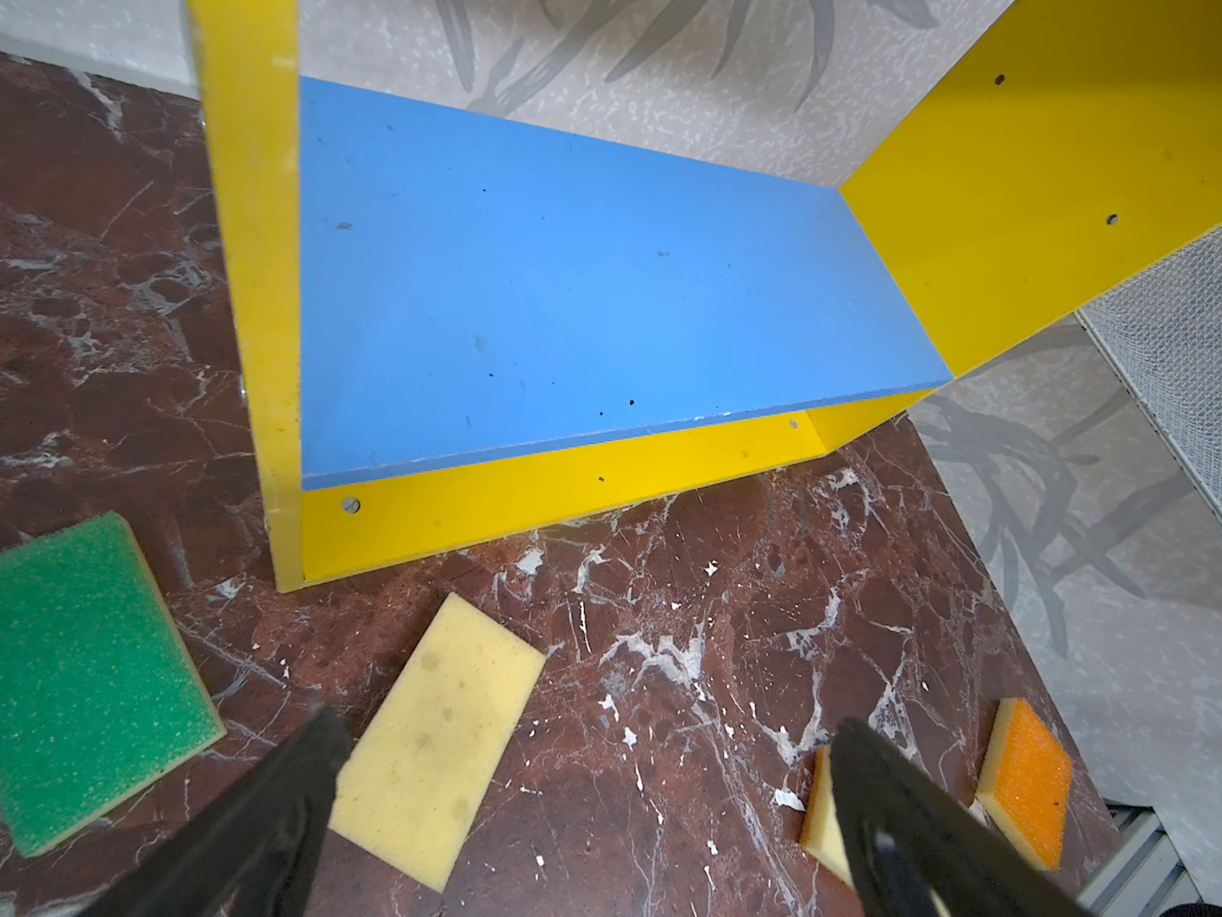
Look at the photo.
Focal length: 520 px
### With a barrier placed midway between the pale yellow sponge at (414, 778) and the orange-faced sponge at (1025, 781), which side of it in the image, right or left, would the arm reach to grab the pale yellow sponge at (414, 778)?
left

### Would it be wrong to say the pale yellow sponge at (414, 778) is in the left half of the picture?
no

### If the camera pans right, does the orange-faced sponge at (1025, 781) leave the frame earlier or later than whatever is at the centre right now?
later

